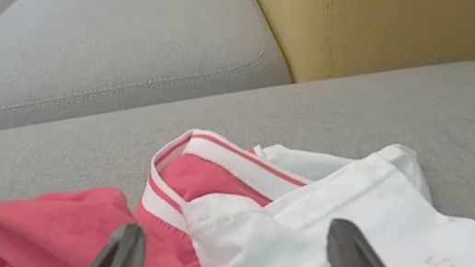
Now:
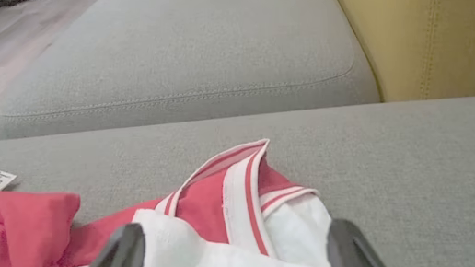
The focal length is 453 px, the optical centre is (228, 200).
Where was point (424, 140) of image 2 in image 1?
[316, 113]
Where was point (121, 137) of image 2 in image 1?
[27, 132]
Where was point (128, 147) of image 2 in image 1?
[34, 141]
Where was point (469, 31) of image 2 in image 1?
[361, 13]
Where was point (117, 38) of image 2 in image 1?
[30, 38]
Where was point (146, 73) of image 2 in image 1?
[60, 71]
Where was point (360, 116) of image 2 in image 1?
[260, 96]
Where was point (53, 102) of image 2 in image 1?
out of view
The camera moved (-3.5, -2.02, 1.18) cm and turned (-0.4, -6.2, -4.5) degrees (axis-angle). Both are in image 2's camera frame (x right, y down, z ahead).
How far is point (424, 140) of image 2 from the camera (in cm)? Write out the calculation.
In image 1: (316, 113)
Lens distortion: small
Corrected for the turn = (316, 113) rotated by (0.4, 6.2, 4.5) degrees = (375, 117)
Parallax in x = 375 - 424 = -49 px
Pixels from centre = 375 - 228 = 147 px
Depth = (focal length * move right - pixels from centre * move ahead) / parallax = (453 * (-3.5) - 147 * 1.18) / (-49) = (-1585.5 - 173.46) / (-49) = -1758.96 / (-49) = 35.9 cm
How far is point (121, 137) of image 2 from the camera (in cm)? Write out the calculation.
In image 1: (27, 132)
Lens distortion: small
Corrected for the turn = (27, 132) rotated by (0.4, 6.2, 4.5) degrees = (89, 118)
Parallax in x = 89 - 121 = -32 px
Pixels from centre = 89 - 228 = -139 px
Depth = (focal length * move right - pixels from centre * move ahead) / parallax = (453 * (-3.5) - (-139) * 1.18) / (-32) = (-1585.5 - (-164.02)) / (-32) = -1421.48 / (-32) = 44.4 cm
